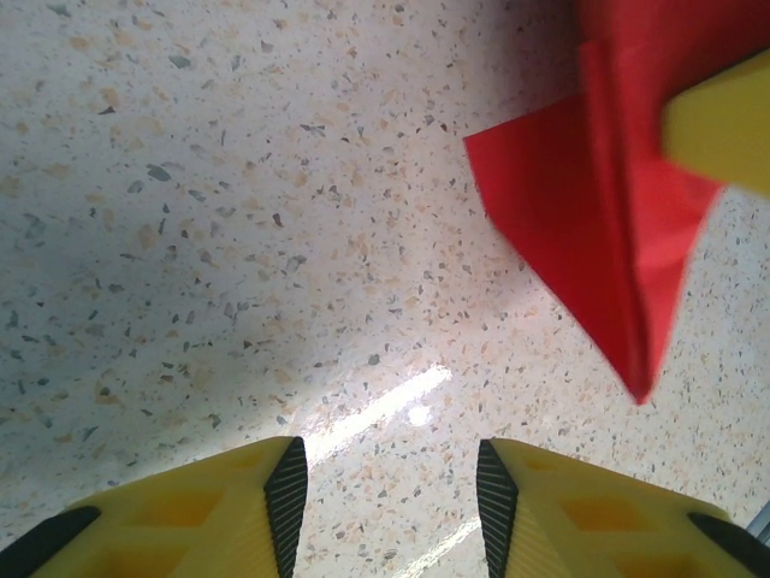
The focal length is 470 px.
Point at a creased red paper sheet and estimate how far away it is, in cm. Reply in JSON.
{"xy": [579, 187], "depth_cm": 14.4}
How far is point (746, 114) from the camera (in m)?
0.094
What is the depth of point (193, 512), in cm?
7.0
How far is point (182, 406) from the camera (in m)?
0.113
